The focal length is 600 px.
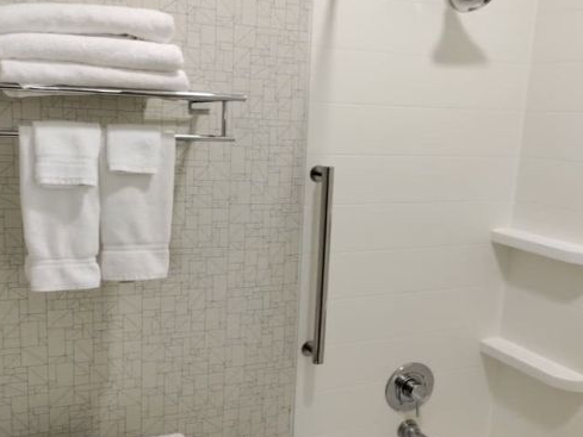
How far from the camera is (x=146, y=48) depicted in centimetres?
131

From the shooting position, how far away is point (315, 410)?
1.88 meters

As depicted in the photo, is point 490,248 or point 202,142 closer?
point 202,142

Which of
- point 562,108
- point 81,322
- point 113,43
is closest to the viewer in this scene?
point 113,43

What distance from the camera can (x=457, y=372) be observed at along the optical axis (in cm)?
210

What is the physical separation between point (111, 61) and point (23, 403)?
34.2 inches

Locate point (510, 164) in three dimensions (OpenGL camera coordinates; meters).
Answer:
(0.74, 0.18, -2.03)

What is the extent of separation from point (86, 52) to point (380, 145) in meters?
0.89

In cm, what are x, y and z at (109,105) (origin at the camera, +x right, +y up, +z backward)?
(-44, 28, -150)

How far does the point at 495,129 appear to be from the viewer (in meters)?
1.98

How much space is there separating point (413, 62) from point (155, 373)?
117 cm

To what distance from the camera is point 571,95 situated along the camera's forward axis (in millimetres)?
1830

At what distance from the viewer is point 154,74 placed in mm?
1346

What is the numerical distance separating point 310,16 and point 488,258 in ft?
3.35

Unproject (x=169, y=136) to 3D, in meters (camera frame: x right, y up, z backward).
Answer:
(-0.28, 0.19, -1.44)

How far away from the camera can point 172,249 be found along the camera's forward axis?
1620 mm

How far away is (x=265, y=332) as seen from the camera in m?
1.76

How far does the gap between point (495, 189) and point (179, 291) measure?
1101mm

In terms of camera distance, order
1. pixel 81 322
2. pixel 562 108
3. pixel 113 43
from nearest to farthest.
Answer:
pixel 113 43 < pixel 81 322 < pixel 562 108

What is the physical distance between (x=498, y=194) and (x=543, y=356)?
56 cm

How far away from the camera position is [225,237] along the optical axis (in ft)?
5.48

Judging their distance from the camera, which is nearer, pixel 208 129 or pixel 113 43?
pixel 113 43

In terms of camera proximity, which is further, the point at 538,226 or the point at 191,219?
the point at 538,226
